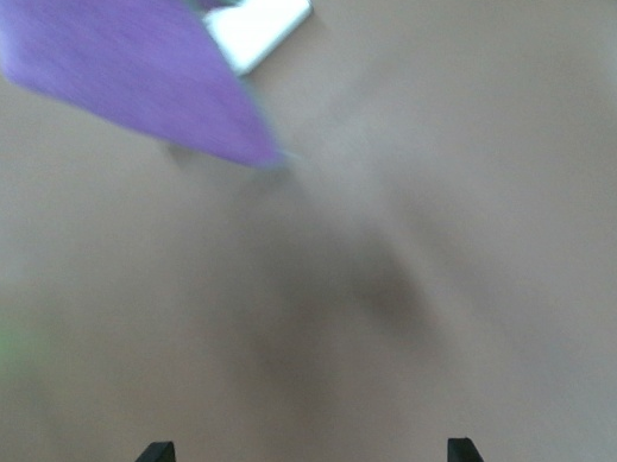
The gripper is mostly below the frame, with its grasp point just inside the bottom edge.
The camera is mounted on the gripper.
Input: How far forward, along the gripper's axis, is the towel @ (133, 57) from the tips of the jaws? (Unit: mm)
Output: 80
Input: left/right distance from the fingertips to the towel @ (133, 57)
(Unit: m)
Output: left by 0.092
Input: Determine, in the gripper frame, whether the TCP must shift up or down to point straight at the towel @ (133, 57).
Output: up
